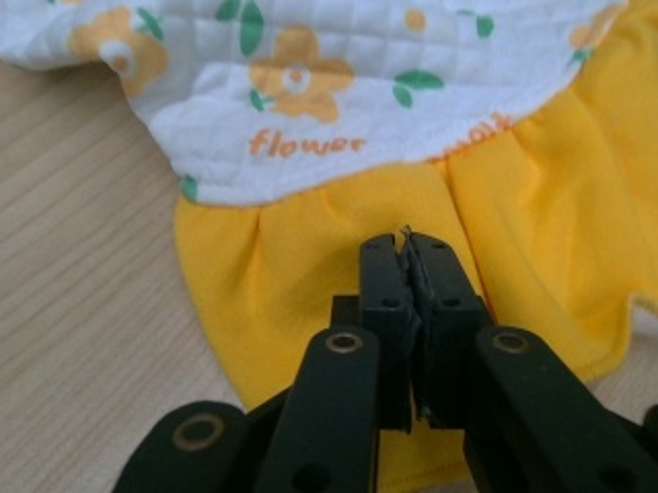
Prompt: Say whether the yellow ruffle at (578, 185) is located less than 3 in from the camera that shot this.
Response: no

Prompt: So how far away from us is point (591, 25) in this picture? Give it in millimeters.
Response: 138 mm

